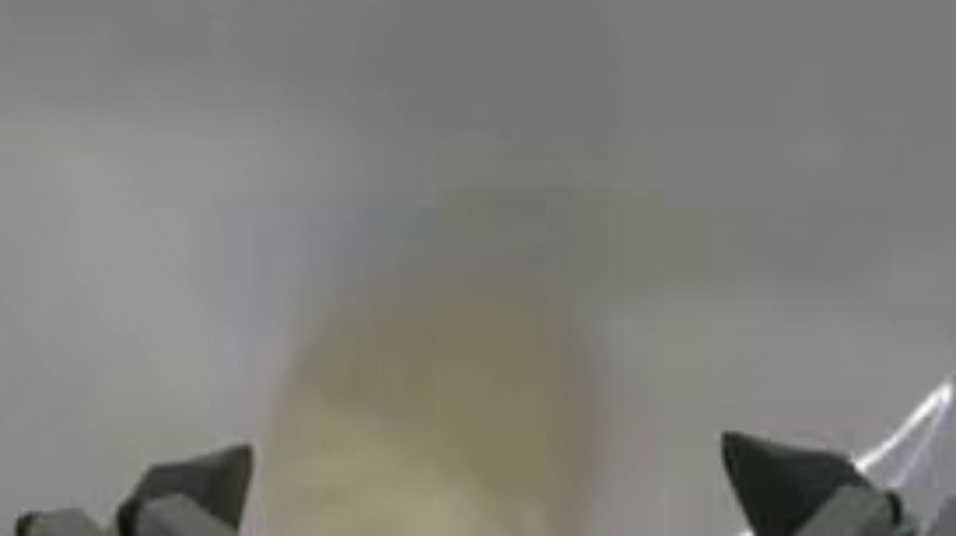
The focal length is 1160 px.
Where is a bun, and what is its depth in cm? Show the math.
Pixel: (435, 408)
Endpoints: (267, 427), (590, 427)
Size in pixels = 590 − 267 = 323 px
Actual size ≈ 8.1 cm
Depth = focal length × actual size ÷ size in pixels = 1160 × 8.1 ÷ 323 = 29.1 cm
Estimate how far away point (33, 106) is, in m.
0.268
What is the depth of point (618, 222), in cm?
29.2
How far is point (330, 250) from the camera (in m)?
0.282
